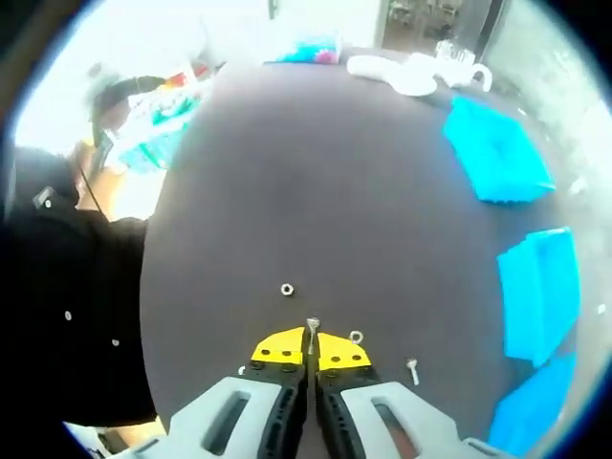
**Question:** what is distance of the screw seen at (313, 327) to the camera
1: 57 mm 2: 26 mm 3: 124 mm
**Answer:** 3

**Question:** From the camera, how far is the dark table seen at (316, 191)?
1: 289 mm 2: 164 mm
**Answer:** 2

**Question:** Along the camera's viewing axis, how much farther is point (419, 205) than point (208, 331)?
1: 33 mm 2: 66 mm
**Answer:** 1

